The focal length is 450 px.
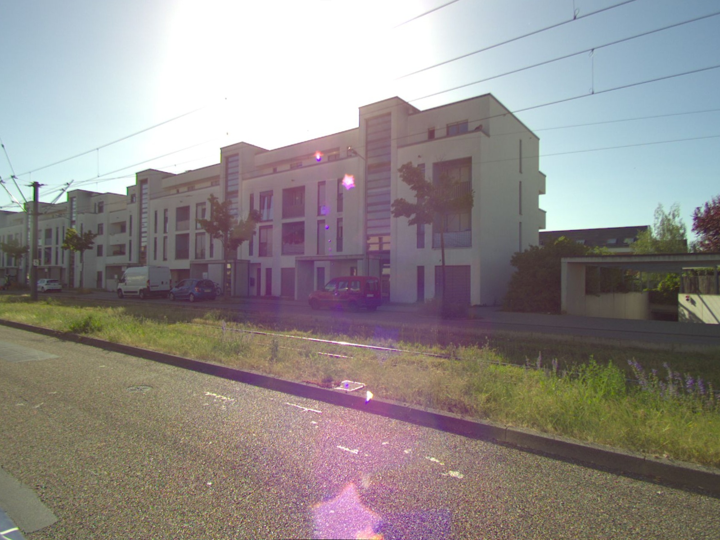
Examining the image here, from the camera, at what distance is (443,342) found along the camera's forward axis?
10.6 meters

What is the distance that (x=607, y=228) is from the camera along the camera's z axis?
6962 cm

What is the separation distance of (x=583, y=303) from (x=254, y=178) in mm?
26469

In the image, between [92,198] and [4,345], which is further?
[92,198]

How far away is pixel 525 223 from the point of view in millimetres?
33153

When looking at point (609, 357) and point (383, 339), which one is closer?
point (609, 357)

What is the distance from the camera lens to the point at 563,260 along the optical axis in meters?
25.0

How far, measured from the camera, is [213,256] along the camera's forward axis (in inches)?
1598

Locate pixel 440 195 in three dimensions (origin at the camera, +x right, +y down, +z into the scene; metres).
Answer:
(3.37, -3.03, 19.20)

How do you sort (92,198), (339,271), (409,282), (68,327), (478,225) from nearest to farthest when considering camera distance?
(68,327)
(478,225)
(409,282)
(339,271)
(92,198)

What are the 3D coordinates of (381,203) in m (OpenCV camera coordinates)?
(1.44, -4.33, 30.08)

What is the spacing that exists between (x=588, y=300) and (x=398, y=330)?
47.4 feet

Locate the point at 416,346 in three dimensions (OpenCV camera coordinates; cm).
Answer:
(124, 165, 1012)

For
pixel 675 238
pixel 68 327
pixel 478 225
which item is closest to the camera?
pixel 68 327

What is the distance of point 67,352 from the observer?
27.2 ft

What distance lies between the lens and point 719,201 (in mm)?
28099

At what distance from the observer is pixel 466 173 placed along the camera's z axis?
2815 cm

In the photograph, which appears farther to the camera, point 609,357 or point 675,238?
point 675,238

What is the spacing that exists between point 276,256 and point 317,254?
4.32 metres

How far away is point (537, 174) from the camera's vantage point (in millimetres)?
35616

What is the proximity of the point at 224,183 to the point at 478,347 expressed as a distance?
35.4 meters

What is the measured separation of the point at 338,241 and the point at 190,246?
18.6 m

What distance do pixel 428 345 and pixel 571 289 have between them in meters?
13.7
